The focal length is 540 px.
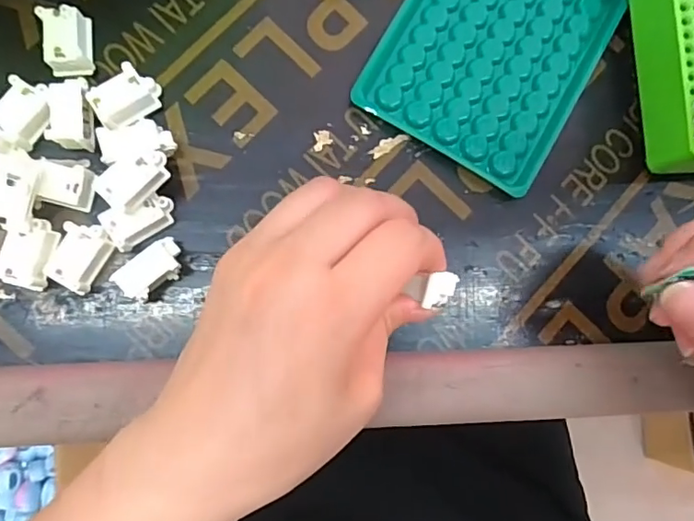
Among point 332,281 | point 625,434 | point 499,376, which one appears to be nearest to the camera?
point 332,281

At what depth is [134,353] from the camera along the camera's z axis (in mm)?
237

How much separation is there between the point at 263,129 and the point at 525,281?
143 millimetres

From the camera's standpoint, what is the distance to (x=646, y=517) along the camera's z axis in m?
0.920

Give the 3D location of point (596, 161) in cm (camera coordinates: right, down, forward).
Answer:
(12.4, -4.8, 26.4)

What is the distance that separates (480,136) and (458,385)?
0.118 meters

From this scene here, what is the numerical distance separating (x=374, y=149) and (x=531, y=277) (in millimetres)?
97

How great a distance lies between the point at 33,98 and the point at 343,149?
0.135m

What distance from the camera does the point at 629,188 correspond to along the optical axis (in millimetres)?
263

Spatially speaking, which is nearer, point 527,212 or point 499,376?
point 499,376

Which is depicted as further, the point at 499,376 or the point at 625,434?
the point at 625,434

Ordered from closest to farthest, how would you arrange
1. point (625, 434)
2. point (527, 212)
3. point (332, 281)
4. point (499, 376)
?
point (332, 281)
point (499, 376)
point (527, 212)
point (625, 434)

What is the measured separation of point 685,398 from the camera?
234 mm

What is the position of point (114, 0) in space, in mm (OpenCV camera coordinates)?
(-107, -120, 258)

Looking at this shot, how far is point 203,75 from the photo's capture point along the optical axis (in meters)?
0.254

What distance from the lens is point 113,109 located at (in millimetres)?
237

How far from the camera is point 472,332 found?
0.247 m

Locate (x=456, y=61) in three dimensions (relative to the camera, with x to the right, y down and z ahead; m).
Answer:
(0.054, -0.095, 0.262)

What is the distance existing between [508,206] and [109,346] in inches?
7.63

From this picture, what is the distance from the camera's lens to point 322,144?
256mm

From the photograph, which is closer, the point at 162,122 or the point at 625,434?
the point at 162,122

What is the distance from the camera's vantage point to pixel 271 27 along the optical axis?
261 mm

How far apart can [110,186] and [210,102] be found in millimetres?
64
